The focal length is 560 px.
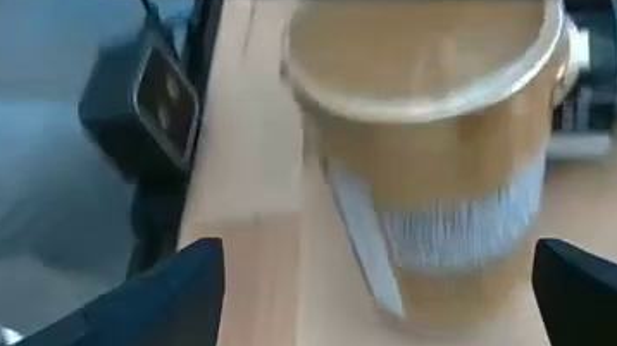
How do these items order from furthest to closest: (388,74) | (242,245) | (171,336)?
(242,245) → (388,74) → (171,336)

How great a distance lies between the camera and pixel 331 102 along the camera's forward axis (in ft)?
0.367

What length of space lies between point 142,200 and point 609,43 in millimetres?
195

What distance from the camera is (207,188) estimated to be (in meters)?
0.250

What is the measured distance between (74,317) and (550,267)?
7.7cm

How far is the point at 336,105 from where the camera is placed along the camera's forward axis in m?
0.111

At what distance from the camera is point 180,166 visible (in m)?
0.247

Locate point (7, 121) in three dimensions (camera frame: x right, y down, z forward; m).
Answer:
(-0.148, -0.025, 0.278)

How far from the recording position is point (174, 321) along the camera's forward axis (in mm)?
81

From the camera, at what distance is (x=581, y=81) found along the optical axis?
18.4cm

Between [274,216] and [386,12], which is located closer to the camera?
[386,12]

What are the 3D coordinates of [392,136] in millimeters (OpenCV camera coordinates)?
(17, -7, 110)

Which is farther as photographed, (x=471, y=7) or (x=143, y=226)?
(x=143, y=226)

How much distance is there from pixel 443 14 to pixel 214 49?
213 millimetres

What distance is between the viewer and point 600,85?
183mm

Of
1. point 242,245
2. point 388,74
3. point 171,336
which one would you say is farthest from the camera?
point 242,245

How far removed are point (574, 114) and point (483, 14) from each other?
9.3cm

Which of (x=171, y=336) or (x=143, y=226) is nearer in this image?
(x=171, y=336)

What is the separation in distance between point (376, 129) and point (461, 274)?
6.3 cm

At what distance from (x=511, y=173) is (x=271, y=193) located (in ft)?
0.431

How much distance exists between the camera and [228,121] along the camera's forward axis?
10.74 inches

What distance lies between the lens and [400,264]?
15.1 cm

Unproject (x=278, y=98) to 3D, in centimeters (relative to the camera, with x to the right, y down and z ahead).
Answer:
(-1.4, -3.6, 27.4)
